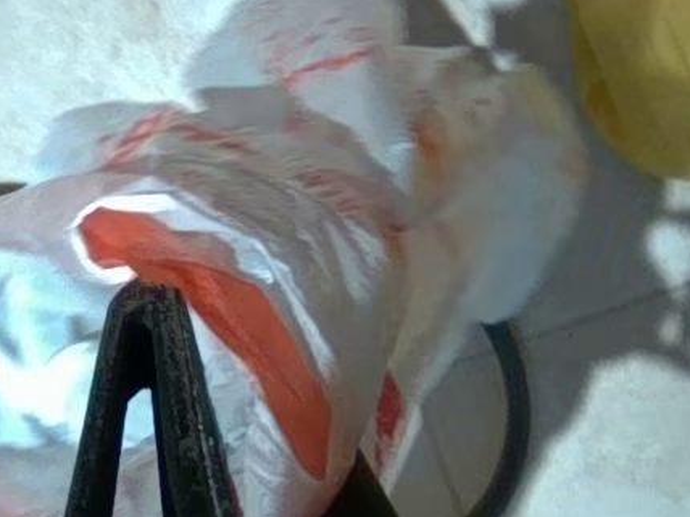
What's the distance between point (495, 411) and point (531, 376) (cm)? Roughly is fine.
3 cm
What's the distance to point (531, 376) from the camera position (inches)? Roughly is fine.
28 in
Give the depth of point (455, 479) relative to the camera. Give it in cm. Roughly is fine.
73 cm
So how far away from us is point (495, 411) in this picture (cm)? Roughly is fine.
73 cm
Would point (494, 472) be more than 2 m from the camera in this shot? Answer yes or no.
No
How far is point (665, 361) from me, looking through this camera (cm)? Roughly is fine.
72 cm
